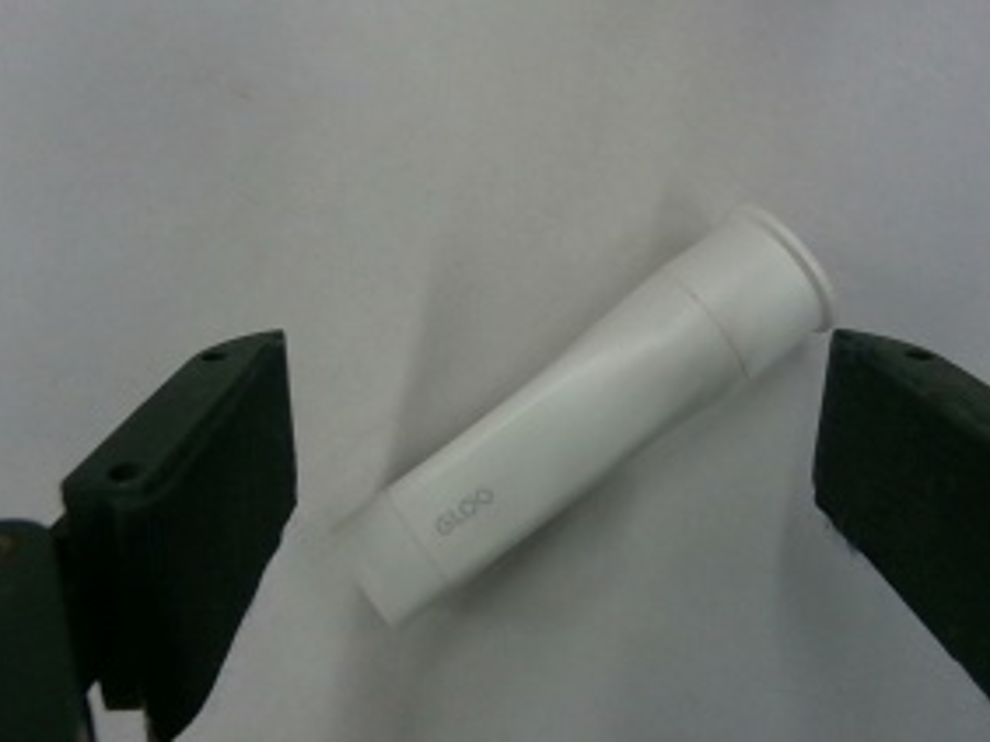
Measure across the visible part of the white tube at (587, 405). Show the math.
Physical size ≈ 9.1 cm
Opposite edges: (356, 567), (807, 253)
Size in pixels = √((807 − 356)² + (567 − 253)²) = 550 px
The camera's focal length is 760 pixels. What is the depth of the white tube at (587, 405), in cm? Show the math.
Distance = focal length × physical size ÷ size in pixels = 760 × 9.1 ÷ 550 = 12.6 cm
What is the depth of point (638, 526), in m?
0.136
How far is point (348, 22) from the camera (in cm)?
15.1
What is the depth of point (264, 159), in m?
0.148
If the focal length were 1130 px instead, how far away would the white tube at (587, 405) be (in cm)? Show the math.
Distance = focal length × physical size ÷ size in pixels = 1130 × 9.1 ÷ 550 = 18.7 cm
